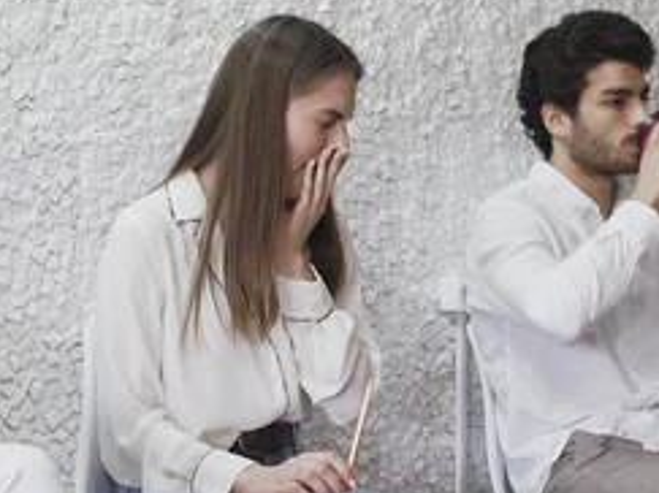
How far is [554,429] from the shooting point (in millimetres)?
2525

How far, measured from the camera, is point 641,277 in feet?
8.94

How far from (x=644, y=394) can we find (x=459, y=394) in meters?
0.34

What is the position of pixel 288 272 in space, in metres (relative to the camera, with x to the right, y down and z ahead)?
(-0.06, 0.04, 2.22)

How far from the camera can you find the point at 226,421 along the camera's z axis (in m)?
2.07

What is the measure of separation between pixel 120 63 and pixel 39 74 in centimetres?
15

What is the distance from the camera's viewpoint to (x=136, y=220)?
2.10 m

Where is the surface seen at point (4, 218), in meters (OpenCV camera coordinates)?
(-0.52, -0.05, 2.31)

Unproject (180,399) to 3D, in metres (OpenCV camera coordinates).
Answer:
(-0.21, 0.21, 2.05)

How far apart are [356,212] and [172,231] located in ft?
2.11

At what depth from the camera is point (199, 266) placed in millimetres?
2123

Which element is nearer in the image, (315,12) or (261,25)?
(261,25)

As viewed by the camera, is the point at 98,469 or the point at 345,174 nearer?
the point at 98,469

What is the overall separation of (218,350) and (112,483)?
276 mm

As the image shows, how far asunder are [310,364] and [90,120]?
0.58 metres

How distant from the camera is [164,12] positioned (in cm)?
247

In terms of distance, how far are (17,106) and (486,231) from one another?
835 millimetres

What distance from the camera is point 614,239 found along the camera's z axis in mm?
2429

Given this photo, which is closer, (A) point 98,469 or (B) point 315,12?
(A) point 98,469

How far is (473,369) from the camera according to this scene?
288 cm

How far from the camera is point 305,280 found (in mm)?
2228
